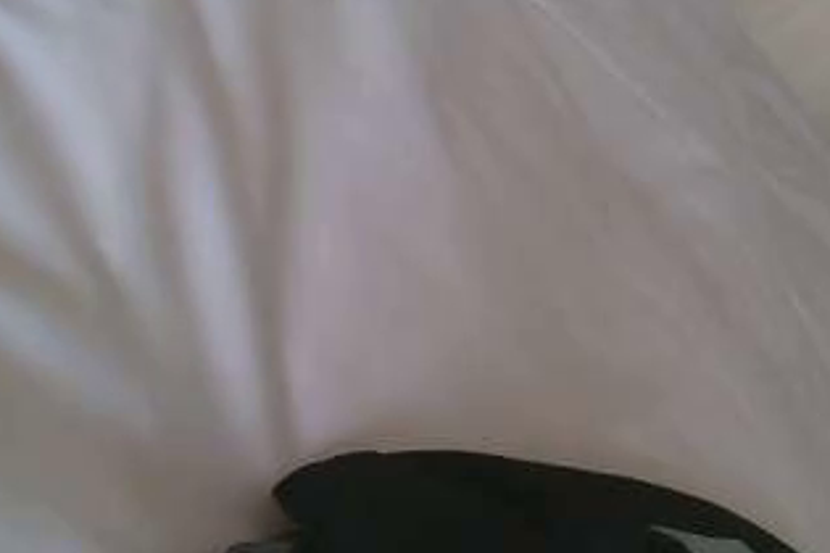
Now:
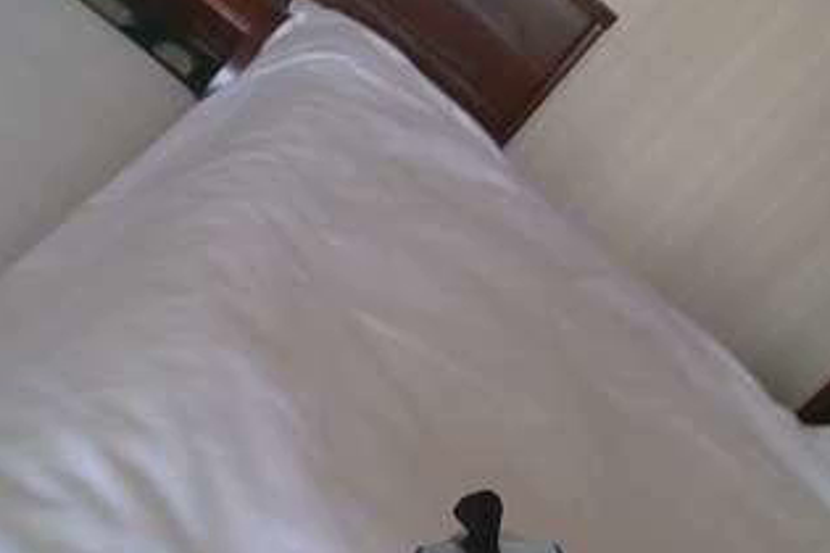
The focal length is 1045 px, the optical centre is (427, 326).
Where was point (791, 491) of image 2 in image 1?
out of view
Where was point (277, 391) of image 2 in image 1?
out of view
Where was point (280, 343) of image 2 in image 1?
out of view
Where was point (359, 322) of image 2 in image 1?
out of view
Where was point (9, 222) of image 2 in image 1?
out of view
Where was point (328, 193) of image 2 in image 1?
out of view
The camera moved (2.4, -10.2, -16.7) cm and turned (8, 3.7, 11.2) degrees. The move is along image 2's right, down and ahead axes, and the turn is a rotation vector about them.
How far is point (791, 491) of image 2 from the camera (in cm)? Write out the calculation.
Same point in image 1: out of view, so can't triangulate
Estimated depth ~ 118.7 cm
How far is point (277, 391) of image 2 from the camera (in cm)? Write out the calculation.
Same point in image 1: out of view, so can't triangulate
Estimated depth ~ 54.6 cm
